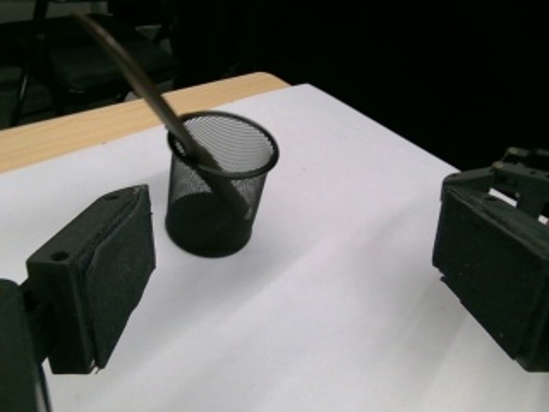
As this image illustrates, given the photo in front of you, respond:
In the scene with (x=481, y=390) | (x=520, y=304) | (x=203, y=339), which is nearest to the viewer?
(x=520, y=304)

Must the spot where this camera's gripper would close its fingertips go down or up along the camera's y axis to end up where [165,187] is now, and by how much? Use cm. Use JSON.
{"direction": "up", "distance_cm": 2.5}

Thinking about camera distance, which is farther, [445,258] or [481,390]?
[481,390]

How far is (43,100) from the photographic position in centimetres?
143.2

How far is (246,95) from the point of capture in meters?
0.63

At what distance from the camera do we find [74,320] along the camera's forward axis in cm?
6.9

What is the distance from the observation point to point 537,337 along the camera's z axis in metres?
0.07

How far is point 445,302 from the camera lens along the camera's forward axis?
0.36 meters

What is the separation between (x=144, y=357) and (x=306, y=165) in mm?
302

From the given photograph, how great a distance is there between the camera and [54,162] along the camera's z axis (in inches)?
14.70

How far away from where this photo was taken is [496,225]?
0.08m

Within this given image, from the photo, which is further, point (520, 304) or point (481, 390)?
point (481, 390)

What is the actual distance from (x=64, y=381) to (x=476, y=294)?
0.25m

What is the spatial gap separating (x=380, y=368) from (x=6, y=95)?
177.5cm

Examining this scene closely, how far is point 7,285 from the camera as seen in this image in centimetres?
6.6

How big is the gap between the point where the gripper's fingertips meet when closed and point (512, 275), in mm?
54

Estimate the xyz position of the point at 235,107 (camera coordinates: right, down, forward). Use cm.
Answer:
(-5.7, -14.4, 54.2)

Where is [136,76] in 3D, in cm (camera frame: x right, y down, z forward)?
(-7.6, -7.1, 20.2)

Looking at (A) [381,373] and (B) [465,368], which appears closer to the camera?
(A) [381,373]

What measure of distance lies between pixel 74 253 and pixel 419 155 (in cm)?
58.0

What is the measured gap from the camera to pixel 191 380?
0.827 feet

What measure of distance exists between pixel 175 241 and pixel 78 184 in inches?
4.69

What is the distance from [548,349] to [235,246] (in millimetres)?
278

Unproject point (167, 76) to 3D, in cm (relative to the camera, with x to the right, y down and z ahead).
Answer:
(-33.3, -40.3, 114.5)

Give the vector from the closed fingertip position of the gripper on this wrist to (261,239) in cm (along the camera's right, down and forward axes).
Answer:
(-2.2, 2.6, 25.3)

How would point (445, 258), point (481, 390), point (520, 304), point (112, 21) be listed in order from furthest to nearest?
1. point (112, 21)
2. point (481, 390)
3. point (445, 258)
4. point (520, 304)

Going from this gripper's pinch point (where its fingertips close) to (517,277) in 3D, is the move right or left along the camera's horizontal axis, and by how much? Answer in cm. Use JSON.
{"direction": "right", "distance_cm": 4.1}
